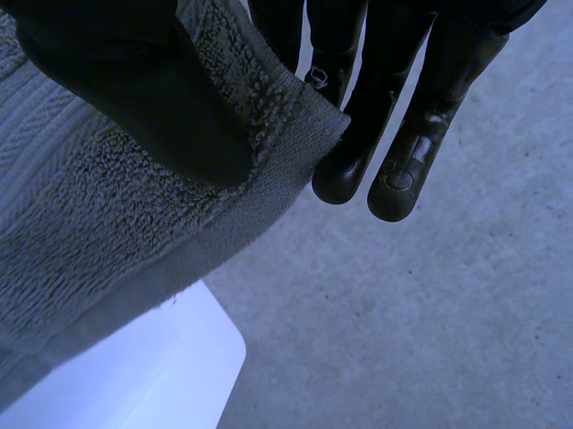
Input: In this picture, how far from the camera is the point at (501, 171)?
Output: roughly 25.3 in
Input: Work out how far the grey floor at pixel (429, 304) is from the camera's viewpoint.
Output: roughly 28.0 in
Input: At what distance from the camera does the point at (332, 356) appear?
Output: roughly 30.2 in
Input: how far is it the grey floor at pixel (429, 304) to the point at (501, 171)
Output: roughly 11.5 in
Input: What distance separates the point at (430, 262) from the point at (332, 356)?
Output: roughly 11.5 in
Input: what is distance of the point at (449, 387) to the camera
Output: roughly 29.0 in
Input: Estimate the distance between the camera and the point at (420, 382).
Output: roughly 29.4 in
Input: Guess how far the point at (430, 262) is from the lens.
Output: roughly 27.4 in
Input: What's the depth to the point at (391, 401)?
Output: roughly 30.1 in
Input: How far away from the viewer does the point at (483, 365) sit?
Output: roughly 28.2 in
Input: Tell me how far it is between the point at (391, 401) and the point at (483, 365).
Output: roughly 8.1 in
